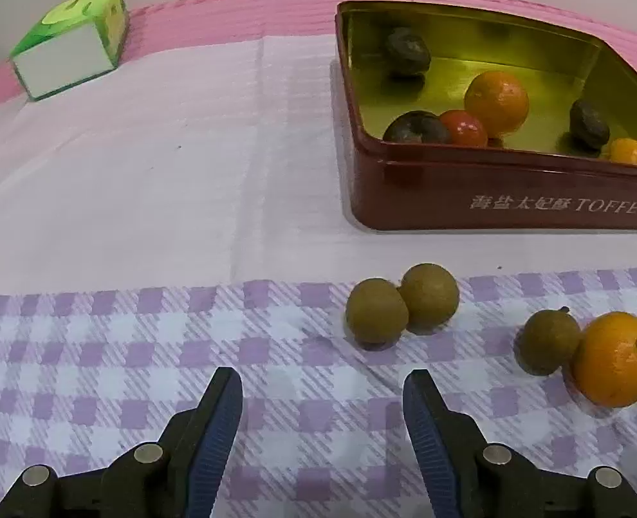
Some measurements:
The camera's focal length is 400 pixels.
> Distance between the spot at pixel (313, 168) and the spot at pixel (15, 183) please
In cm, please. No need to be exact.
22 cm
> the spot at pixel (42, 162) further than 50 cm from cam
no
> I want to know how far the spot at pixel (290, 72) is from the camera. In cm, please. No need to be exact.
27 cm
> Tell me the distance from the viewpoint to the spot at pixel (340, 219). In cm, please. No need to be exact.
19 cm
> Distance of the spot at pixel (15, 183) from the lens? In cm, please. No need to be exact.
23 cm
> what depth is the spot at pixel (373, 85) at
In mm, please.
261 mm
